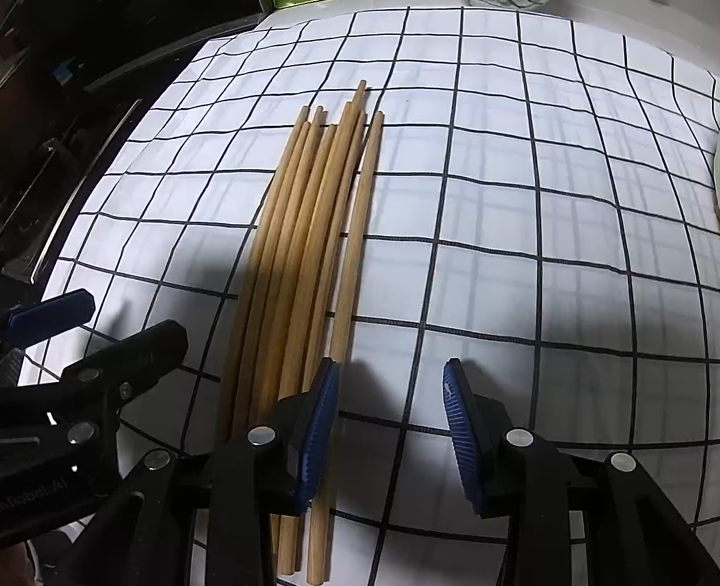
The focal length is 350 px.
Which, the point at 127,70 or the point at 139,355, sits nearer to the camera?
the point at 139,355

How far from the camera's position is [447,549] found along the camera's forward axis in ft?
0.329

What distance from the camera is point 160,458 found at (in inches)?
2.65

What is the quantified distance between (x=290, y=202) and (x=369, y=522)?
0.493 ft

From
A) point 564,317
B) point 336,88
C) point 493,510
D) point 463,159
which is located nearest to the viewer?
point 493,510

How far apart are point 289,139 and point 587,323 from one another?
189 millimetres

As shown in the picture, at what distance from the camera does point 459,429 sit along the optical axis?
90 millimetres

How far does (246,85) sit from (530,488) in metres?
0.309

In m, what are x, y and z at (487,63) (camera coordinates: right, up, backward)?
(0.089, 0.167, -0.202)

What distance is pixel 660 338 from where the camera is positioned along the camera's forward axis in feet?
0.370

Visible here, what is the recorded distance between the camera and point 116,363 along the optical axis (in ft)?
0.296

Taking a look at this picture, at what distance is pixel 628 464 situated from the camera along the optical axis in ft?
0.186

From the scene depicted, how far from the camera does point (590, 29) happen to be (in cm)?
18.1

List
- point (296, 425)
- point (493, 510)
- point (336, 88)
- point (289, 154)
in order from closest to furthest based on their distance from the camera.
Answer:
point (493, 510), point (296, 425), point (289, 154), point (336, 88)

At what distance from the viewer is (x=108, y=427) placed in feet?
0.243

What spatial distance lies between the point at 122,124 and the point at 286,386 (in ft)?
1.184

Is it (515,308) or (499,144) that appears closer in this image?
(515,308)

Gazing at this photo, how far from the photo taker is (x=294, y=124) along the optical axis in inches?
8.15

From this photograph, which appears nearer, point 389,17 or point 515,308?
point 515,308

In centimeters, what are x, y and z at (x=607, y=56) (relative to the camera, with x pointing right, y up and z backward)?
(19.6, 19.4, -18.2)

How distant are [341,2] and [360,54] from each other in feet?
0.591

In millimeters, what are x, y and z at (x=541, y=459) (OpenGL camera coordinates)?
(40, -38, -65)

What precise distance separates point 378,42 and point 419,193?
0.552 feet
